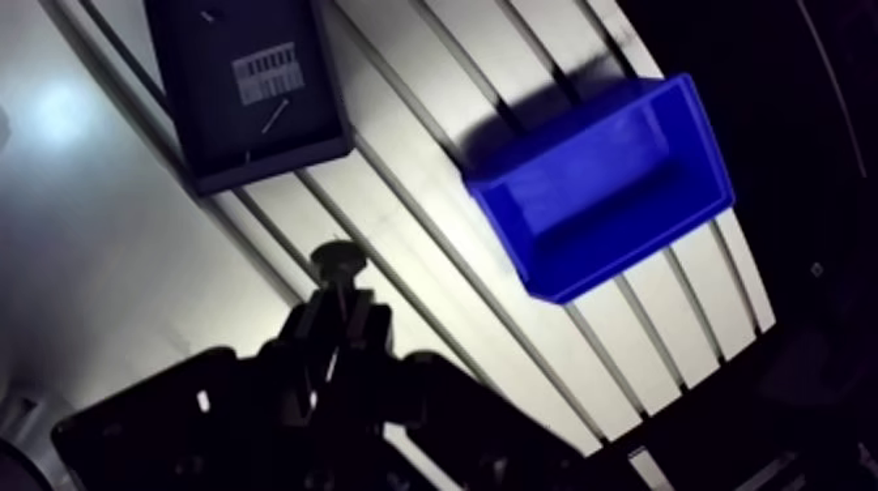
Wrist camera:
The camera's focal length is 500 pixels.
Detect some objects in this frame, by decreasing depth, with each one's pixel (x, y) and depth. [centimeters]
- blue plastic bin: [579, 200]; 38.3 cm
- black plastic tray: [252, 89]; 34.3 cm

